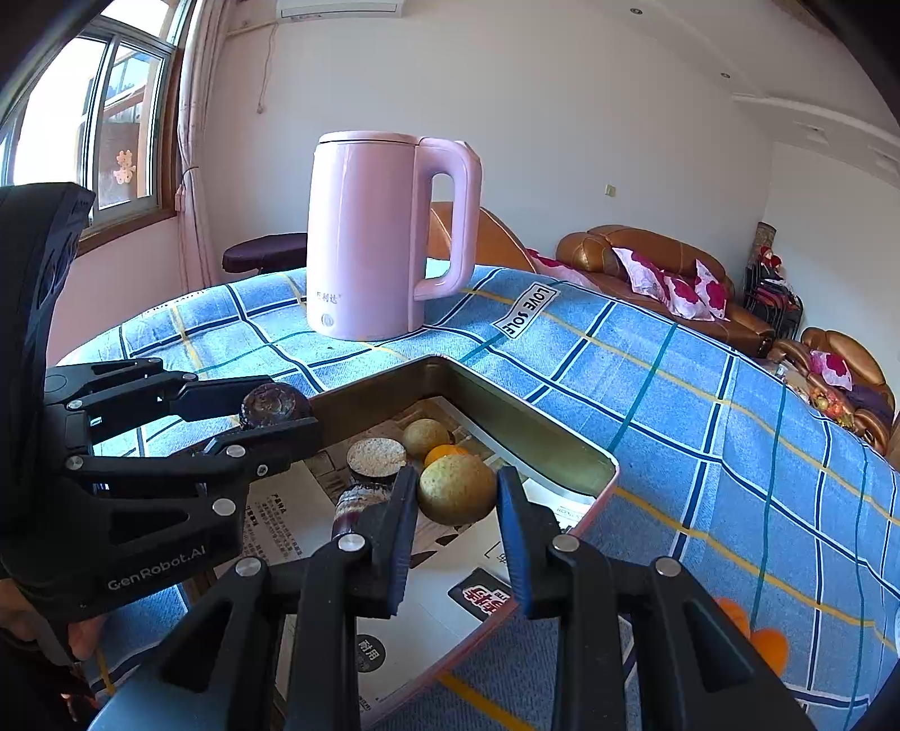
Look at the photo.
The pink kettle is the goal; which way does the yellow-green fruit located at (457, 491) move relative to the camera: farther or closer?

Farther.

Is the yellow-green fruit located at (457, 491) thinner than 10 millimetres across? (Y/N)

N.

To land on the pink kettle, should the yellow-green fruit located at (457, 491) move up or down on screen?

Up.

